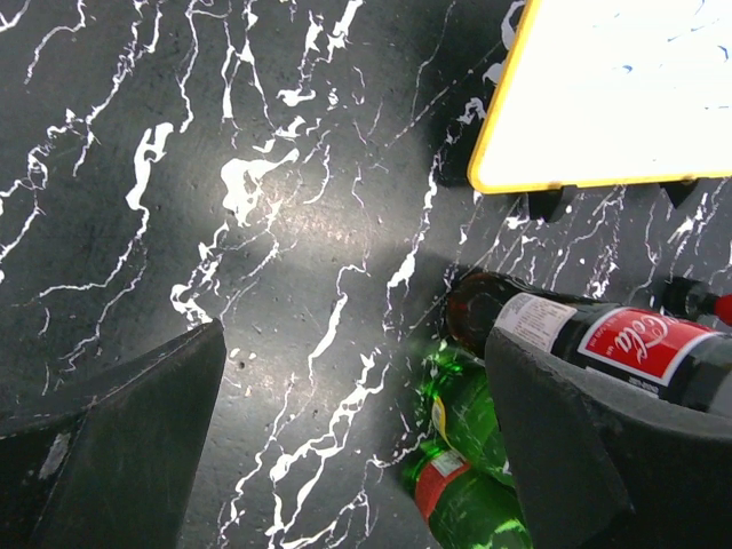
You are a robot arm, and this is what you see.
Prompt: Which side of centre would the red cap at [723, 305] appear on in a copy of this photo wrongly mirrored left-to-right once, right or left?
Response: Left

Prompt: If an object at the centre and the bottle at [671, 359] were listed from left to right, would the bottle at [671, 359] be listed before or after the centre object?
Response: After

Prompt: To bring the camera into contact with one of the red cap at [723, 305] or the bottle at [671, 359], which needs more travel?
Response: The red cap

